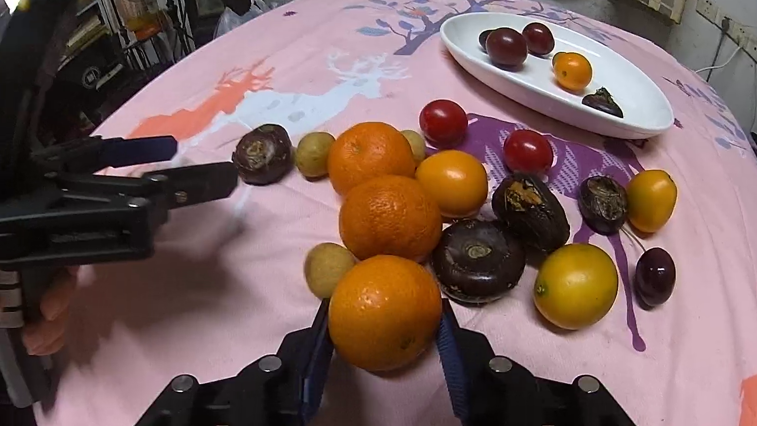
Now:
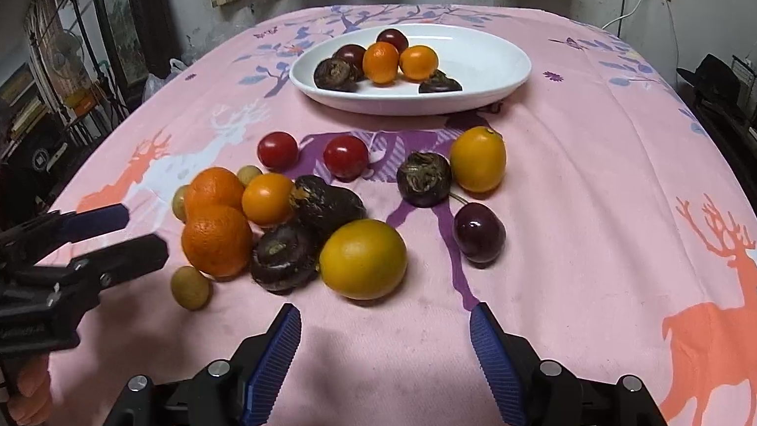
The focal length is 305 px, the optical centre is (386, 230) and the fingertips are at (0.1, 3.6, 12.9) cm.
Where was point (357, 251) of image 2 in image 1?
[592, 281]
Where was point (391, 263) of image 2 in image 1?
[611, 298]
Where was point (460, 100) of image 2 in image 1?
[625, 129]
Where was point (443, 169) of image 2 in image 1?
[625, 200]
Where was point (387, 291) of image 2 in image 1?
[590, 323]
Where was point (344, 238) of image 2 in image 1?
[579, 263]
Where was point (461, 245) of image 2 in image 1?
[643, 286]
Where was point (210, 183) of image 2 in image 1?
[382, 144]
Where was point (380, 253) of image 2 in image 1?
[610, 287]
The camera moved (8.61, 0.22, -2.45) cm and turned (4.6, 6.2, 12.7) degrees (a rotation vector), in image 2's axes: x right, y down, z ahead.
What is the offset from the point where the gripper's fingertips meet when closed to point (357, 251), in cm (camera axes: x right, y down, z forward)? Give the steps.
Match in image 1: (592, 281)
Lens distortion: too large to triangulate
Estimated depth: about 13.0 cm
Right of the camera = (x - centre x) * depth / focal length = (357 - 386) * 13.0 / 305 = -1.2 cm
Down from the camera = (y - centre y) * depth / focal length = (251 - 230) * 13.0 / 305 = 0.9 cm
Offset = (right, down, depth) - fingertips = (-1.2, 0.9, 13.0) - (0.1, 3.6, 12.9) = (-1.3, -2.7, 0.1) cm
Is that point where the fingertips would close? no
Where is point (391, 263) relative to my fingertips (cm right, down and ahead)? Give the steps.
Match in image 1: (611, 298)
Lens distortion: too large to triangulate
Estimated depth: about 13.2 cm
Right of the camera = (x - centre x) * depth / focal length = (391 - 386) * 13.2 / 305 = 0.2 cm
Down from the camera = (y - centre y) * depth / focal length = (263 - 230) * 13.2 / 305 = 1.4 cm
Offset = (right, down, depth) - fingertips = (0.2, 1.4, 13.2) - (0.1, 3.6, 12.9) = (0.1, -2.2, 0.3) cm
Is that point where the fingertips would close? no
